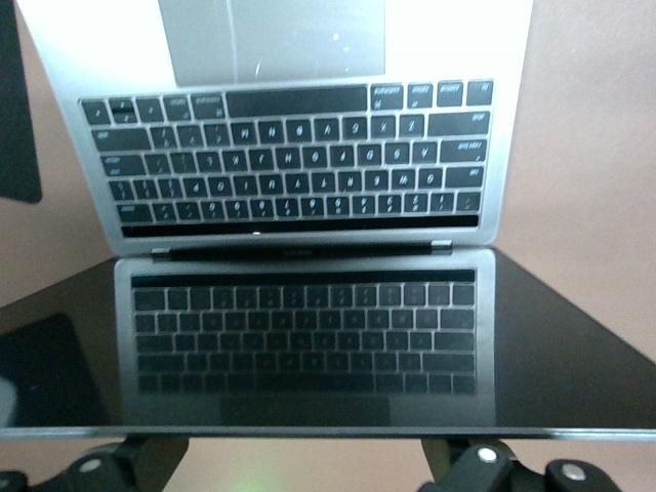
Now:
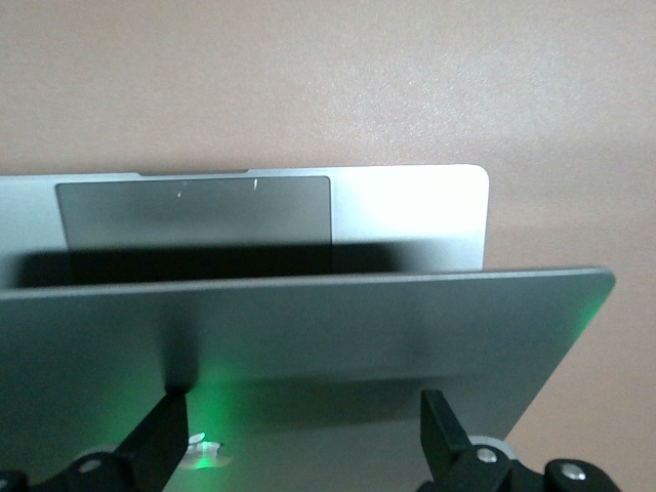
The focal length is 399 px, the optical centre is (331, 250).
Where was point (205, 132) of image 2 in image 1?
out of view
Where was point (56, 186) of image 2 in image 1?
out of view
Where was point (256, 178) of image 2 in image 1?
out of view
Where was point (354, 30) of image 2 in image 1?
out of view
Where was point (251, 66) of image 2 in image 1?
out of view
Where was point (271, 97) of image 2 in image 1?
out of view
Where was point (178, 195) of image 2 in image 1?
out of view
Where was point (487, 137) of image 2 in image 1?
out of view
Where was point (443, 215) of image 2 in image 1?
out of view
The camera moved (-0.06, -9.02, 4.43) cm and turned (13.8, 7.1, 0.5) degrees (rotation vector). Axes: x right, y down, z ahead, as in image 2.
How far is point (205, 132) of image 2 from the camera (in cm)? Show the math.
Match in image 1: out of view, so can't triangulate
Estimated depth ≈ 19.9 cm
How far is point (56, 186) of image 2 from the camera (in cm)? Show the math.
Match in image 1: out of view, so can't triangulate
Estimated depth ≈ 19.6 cm
